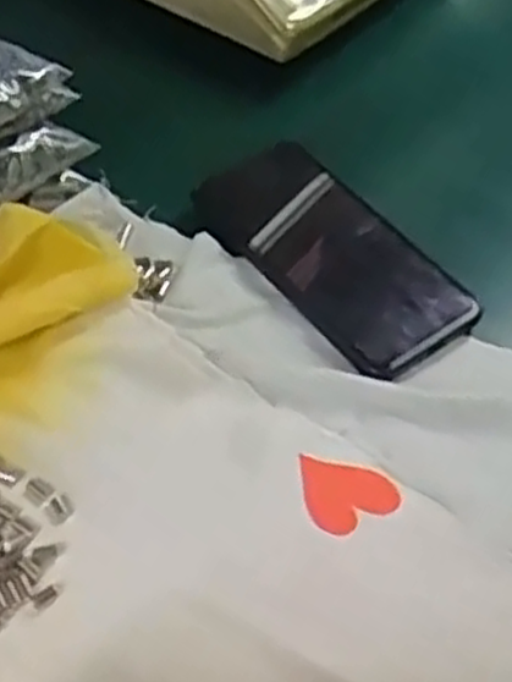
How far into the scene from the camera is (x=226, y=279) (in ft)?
1.665

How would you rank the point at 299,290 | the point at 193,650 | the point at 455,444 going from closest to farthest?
the point at 193,650 < the point at 455,444 < the point at 299,290

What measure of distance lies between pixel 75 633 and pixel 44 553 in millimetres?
38

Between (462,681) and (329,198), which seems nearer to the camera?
(462,681)

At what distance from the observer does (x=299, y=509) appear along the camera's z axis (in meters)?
0.427

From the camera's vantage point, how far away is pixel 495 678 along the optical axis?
0.388 m

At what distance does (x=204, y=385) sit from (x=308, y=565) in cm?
10.1

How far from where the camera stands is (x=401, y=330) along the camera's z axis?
0.484 metres

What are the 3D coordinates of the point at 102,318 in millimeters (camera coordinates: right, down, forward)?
(-79, -12, 468)

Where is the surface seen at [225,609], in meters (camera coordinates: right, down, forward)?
(-0.014, 0.113, 0.392)

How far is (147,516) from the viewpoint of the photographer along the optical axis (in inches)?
16.35

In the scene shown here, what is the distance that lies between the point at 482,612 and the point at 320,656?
72mm

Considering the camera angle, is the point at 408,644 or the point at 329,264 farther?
the point at 329,264

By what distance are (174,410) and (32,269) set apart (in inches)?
4.04

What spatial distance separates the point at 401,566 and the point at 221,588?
7.8cm

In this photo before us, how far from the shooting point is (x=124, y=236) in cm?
53.0

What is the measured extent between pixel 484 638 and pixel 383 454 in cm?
9.1

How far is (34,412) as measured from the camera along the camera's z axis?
438 millimetres

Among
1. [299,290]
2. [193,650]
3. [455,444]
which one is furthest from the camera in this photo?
[299,290]

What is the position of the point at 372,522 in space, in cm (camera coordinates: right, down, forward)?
(5.0, 8.1, 42.3)

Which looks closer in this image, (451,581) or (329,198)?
(451,581)

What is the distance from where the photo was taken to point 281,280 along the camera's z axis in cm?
50.7

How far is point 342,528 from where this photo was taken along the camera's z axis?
0.422 metres
